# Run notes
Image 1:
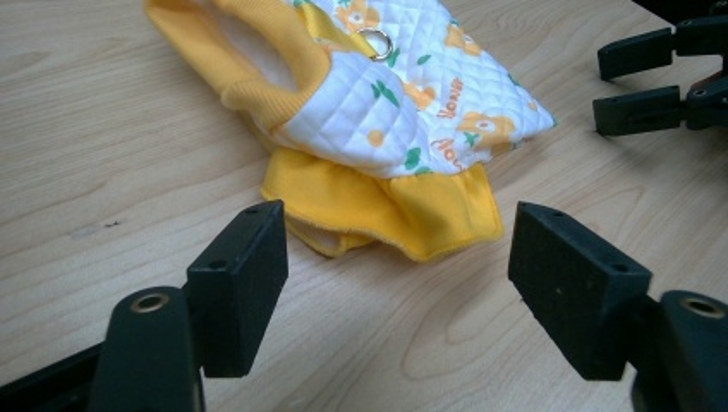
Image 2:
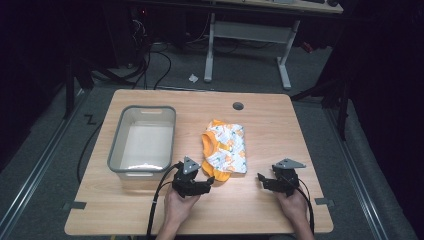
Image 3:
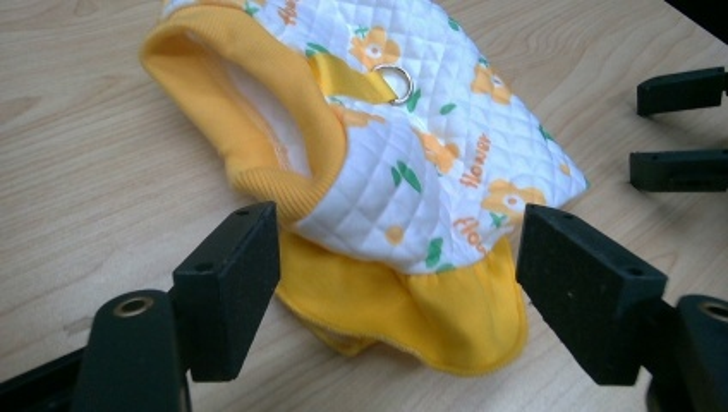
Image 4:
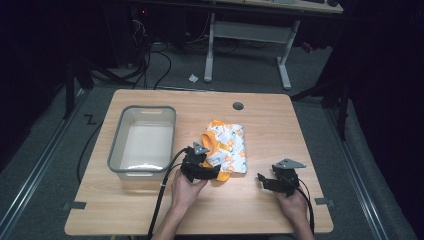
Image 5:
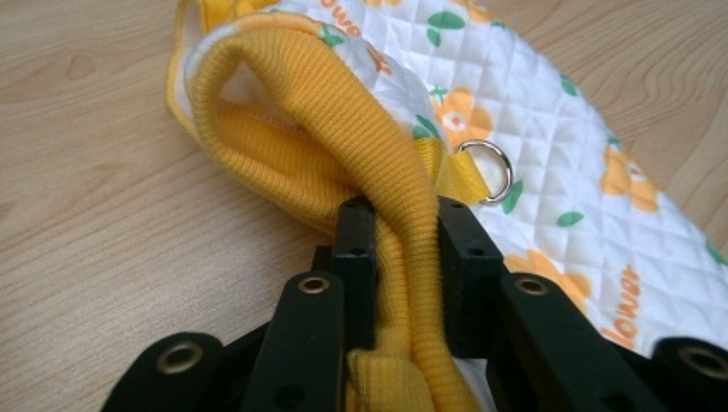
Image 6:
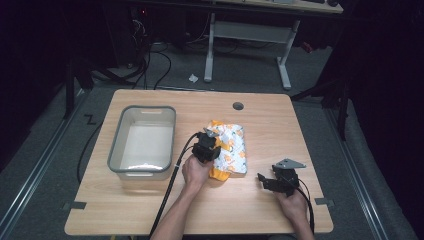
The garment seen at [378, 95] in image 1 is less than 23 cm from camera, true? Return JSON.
{"value": true}

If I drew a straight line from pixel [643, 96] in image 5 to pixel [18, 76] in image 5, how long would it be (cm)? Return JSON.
{"value_cm": 29.2}

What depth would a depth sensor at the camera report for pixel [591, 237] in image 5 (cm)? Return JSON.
{"value_cm": 12.2}

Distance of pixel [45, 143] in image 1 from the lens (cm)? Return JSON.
{"value_cm": 15.8}

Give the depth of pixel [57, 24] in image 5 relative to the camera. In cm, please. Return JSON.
{"value_cm": 17.0}

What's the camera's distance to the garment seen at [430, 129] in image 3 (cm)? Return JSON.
{"value_cm": 18.7}

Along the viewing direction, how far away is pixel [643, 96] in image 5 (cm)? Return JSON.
{"value_cm": 19.2}

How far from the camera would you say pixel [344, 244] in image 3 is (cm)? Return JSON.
{"value_cm": 12.6}

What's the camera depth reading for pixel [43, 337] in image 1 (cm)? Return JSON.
{"value_cm": 11.8}

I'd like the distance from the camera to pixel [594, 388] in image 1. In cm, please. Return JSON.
{"value_cm": 14.0}

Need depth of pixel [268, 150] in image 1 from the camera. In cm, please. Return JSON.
{"value_cm": 17.2}

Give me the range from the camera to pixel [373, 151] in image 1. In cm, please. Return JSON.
{"value_cm": 14.2}

